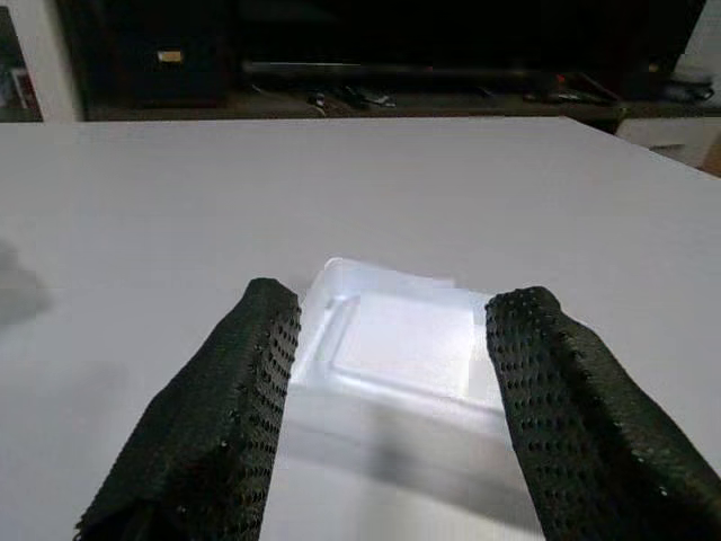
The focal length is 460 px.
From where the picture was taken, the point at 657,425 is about 6.0 cm away.
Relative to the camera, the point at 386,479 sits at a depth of 19.3 cm.
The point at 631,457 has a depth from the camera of 5.7 cm.
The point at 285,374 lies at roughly 9.0 cm from the camera.
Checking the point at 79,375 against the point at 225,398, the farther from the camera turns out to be the point at 79,375.
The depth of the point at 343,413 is 20.2 cm.
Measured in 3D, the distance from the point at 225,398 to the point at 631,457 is 5.2 cm.
